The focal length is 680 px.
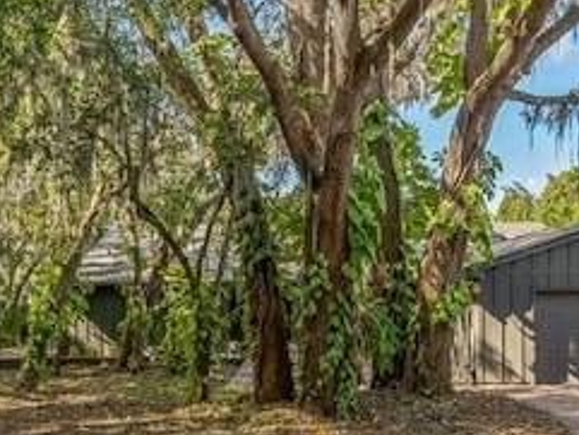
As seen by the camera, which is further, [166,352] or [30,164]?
[166,352]

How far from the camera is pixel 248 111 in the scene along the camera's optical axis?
7.96 meters

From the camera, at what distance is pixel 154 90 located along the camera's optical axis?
8026 millimetres

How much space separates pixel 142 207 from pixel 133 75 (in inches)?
60.3

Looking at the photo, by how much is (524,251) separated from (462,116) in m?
4.67

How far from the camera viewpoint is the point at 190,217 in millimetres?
9156

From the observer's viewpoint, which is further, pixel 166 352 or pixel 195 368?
pixel 166 352

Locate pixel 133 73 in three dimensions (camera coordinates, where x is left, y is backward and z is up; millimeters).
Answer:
(1687, -7680, 1516)

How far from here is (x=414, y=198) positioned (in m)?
10.2

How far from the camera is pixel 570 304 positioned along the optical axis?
1330cm

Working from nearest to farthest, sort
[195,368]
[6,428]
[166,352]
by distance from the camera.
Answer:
[6,428] < [195,368] < [166,352]

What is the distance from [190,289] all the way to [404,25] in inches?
167

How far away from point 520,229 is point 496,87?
1168cm

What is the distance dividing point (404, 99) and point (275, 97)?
501 cm

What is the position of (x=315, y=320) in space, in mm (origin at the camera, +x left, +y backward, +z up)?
(-300, -7553, -1184)

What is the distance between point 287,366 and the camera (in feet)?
27.4

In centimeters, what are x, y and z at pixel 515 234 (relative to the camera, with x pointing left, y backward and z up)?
(-647, -1949, -56)

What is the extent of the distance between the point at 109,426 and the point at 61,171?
9.67 feet

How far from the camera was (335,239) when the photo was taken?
755cm

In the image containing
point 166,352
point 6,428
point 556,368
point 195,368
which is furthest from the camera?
point 556,368

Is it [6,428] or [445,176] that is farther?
[445,176]

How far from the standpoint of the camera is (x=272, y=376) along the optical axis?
8277mm

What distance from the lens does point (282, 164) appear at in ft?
29.9
